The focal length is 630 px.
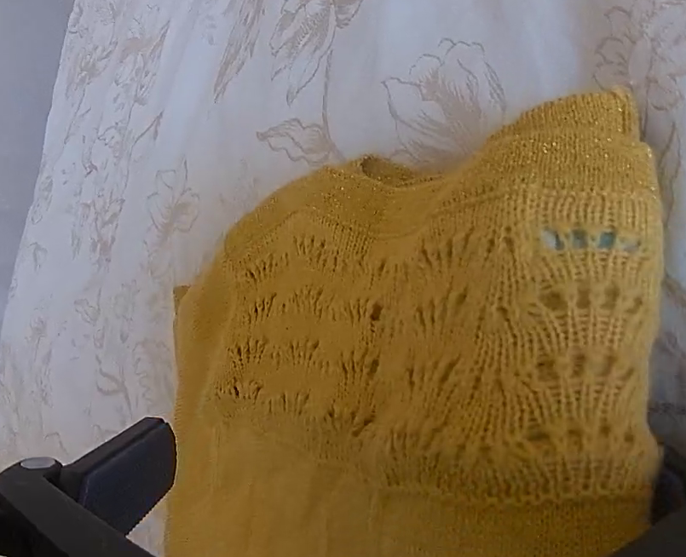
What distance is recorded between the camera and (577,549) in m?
0.092

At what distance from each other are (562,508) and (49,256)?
53.3cm

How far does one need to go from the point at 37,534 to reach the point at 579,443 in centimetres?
8.1

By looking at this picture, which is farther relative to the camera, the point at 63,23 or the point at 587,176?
the point at 63,23

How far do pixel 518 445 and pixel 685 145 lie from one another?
71 mm

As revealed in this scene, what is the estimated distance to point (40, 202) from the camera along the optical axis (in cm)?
62.0

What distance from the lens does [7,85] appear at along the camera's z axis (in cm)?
135.1

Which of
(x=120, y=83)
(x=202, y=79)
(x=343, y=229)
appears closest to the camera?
(x=343, y=229)

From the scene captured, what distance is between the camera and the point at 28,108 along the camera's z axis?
1.382m

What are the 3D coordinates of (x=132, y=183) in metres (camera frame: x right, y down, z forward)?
(-0.127, -0.057, 0.364)

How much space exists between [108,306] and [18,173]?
3.922ft

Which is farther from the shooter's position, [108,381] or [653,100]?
[108,381]

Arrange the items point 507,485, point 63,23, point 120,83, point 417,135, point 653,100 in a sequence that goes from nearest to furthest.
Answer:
point 507,485
point 653,100
point 417,135
point 120,83
point 63,23

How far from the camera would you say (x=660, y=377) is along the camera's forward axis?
0.377ft

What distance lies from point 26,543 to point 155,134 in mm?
296

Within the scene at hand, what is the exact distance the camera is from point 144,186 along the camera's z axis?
13.63 inches

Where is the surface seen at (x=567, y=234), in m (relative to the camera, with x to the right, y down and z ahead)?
(0.036, -0.007, 0.098)

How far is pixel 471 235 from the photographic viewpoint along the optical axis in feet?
0.366

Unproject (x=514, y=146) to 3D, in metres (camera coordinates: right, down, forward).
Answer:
(0.031, -0.024, 0.112)

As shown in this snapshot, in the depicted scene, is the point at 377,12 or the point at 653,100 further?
the point at 377,12

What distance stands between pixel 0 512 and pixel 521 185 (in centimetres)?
10.1

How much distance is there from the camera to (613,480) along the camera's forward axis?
3.54 inches

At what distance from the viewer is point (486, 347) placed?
0.104m
